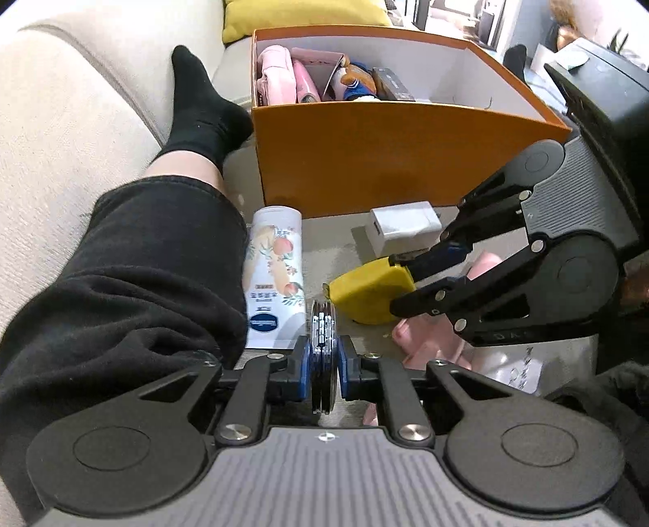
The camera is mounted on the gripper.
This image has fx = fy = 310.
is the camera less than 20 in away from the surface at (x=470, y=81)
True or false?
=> True.
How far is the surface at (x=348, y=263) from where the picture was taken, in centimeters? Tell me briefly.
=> Seen from the camera, the surface at (x=348, y=263) lies at a depth of 25.2 cm.
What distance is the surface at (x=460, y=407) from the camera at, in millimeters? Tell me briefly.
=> From the viewpoint of this photo, the surface at (x=460, y=407) is 66 mm away.
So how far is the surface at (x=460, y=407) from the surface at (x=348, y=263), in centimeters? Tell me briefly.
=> The distance of the surface at (x=460, y=407) from the surface at (x=348, y=263) is about 19.0 cm.
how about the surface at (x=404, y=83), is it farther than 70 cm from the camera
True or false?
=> False.
